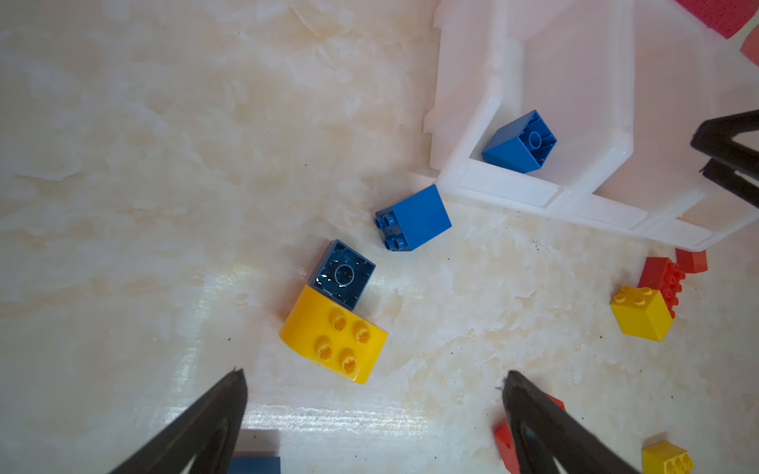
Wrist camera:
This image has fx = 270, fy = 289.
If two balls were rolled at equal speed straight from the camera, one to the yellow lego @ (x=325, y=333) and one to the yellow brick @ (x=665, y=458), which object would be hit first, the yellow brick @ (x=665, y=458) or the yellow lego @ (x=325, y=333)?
The yellow lego.
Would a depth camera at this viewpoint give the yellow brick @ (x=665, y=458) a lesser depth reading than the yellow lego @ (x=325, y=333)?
No.
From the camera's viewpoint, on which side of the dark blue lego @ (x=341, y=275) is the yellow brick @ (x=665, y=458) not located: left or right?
Left.
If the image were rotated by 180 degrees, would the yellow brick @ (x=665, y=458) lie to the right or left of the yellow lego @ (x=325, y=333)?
Left.
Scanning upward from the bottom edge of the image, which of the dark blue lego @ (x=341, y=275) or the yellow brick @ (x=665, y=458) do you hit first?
The yellow brick.
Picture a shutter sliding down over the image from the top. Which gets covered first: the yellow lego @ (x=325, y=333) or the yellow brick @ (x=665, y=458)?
The yellow lego.
